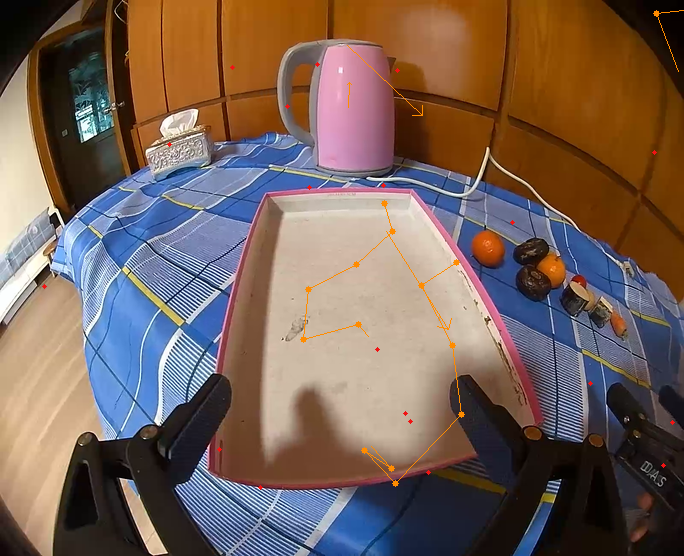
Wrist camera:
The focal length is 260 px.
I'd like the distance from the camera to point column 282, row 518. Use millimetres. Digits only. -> 126
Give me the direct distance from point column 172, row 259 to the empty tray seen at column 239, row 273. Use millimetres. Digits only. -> 134
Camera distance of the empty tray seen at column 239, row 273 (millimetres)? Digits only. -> 195
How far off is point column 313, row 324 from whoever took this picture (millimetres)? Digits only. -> 196
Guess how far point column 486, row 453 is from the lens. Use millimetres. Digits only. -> 68
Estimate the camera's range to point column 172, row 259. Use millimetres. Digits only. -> 258
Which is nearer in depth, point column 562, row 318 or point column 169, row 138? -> point column 562, row 318
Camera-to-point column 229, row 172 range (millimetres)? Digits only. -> 463
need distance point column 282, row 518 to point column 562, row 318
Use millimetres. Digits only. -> 321
